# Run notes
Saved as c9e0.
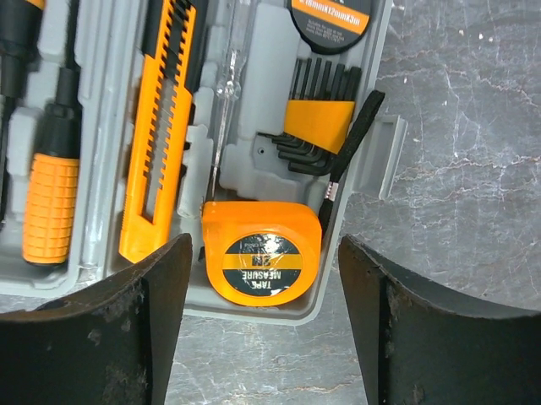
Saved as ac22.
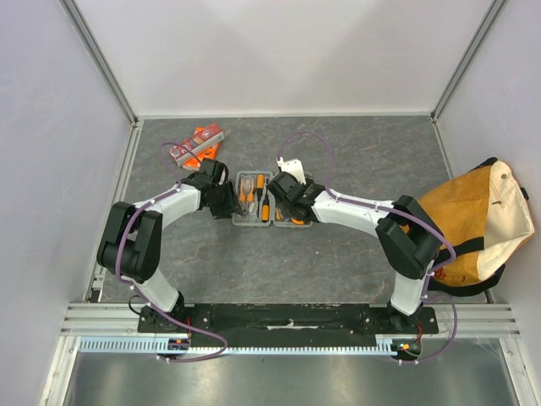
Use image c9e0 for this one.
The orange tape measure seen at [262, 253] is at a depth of 16.2 cm.
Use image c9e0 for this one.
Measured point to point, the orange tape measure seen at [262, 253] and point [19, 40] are 14.6 cm apart.
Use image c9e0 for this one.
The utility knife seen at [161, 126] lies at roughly 16.1 cm from the camera.
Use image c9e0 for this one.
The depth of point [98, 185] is 15.6 cm.
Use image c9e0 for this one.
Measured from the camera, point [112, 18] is 14.8 cm away.
